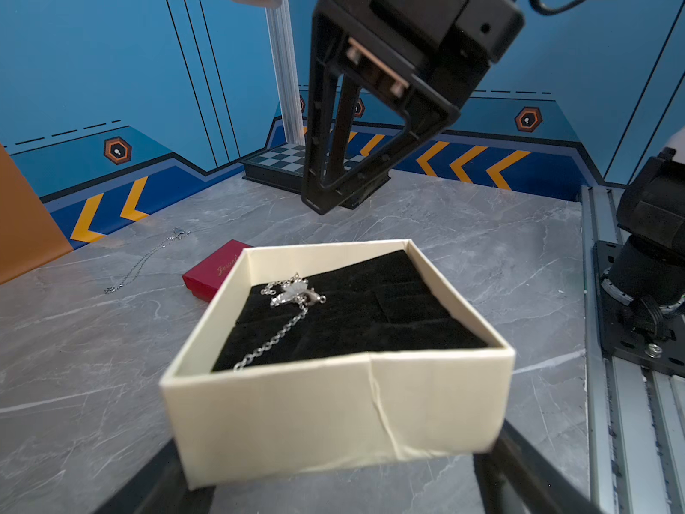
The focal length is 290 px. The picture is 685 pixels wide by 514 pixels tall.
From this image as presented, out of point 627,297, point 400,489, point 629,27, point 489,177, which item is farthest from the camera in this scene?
point 489,177

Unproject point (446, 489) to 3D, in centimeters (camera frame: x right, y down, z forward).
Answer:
(7.6, 15.8, 21.0)

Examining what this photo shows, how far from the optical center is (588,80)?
1.573ft

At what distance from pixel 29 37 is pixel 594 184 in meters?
0.958

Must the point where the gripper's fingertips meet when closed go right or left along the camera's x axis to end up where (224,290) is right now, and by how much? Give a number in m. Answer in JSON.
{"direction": "left", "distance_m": 0.044}

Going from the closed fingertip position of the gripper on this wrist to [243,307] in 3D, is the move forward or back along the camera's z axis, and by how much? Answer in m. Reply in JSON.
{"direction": "forward", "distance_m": 0.026}

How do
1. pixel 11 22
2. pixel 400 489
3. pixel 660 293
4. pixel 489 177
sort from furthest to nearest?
pixel 489 177 → pixel 11 22 → pixel 660 293 → pixel 400 489

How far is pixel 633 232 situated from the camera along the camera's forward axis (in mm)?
278

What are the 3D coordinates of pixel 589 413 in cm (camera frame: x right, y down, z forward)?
(21.2, 12.5, 24.5)

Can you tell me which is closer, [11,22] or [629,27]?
[11,22]

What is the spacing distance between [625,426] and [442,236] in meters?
0.283

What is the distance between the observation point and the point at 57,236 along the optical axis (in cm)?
50.2

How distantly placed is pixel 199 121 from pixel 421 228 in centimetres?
54.4

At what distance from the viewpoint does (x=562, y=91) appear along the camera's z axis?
50.4 cm

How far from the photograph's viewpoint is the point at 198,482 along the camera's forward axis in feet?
0.223

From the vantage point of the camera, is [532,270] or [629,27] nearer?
[532,270]

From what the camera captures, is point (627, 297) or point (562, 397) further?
point (627, 297)

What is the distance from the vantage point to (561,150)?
0.544m

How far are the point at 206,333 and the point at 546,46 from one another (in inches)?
26.55

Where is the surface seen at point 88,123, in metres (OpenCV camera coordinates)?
(-0.433, -0.214, 0.496)

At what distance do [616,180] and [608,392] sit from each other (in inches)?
17.71

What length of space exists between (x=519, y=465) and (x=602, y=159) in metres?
0.659

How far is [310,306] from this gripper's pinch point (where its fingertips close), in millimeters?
39

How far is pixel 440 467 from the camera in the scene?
221 mm

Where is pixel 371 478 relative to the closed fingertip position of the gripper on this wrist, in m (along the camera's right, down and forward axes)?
(0.020, 0.107, 0.122)

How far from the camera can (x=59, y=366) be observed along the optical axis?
0.314 meters

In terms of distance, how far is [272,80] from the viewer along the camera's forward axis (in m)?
0.790
